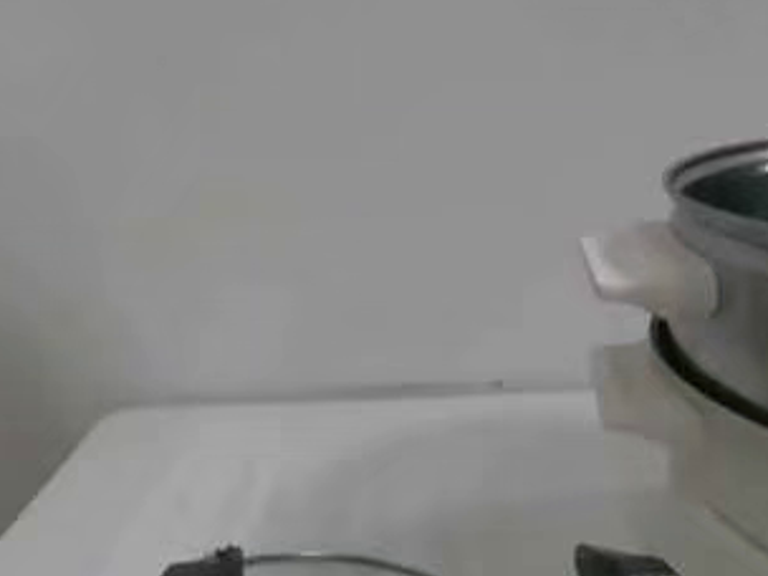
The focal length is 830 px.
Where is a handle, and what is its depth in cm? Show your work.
Location: (650, 274)
Edges: (587, 270), (711, 270)
Apparent size = 711 − 587 = 124 px
True size ≈ 4.8 cm
Distance from the camera = focal length × true size / apparent size = 830 × 4.8 / 124 = 32.1 cm
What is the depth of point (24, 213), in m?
0.678
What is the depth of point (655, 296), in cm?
32.3
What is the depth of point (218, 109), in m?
0.635
